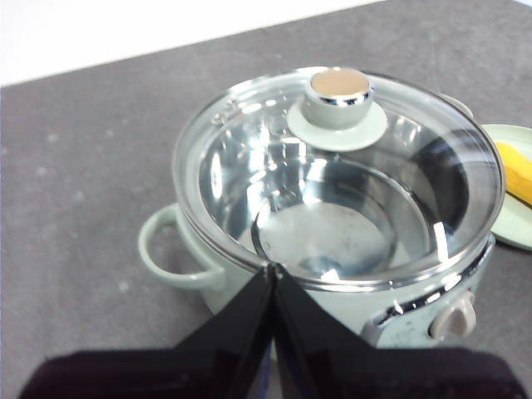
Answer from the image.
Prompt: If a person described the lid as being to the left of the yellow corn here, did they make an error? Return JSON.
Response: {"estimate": "no"}

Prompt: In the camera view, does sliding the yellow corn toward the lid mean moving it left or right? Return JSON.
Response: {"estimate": "left"}

